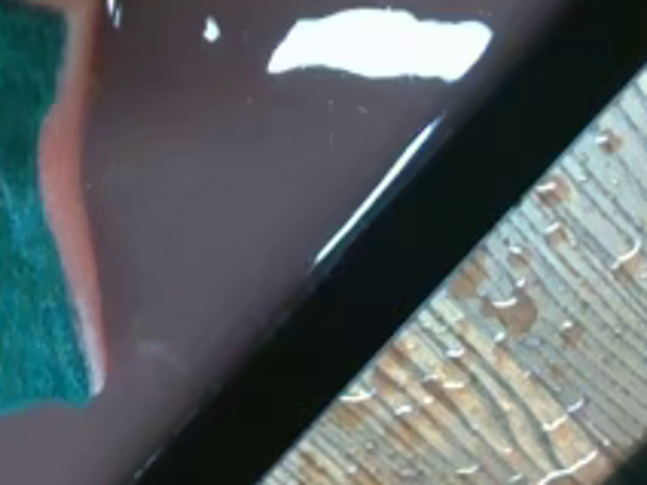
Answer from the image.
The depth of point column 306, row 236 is 25cm.
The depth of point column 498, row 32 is 24cm.
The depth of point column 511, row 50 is 24cm.
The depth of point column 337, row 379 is 23cm.
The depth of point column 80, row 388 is 22cm.
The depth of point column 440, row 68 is 24cm.
